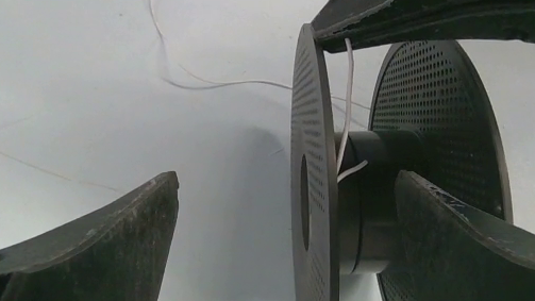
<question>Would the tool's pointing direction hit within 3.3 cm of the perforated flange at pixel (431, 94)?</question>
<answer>no</answer>
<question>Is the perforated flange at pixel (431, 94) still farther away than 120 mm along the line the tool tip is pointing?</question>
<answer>no</answer>
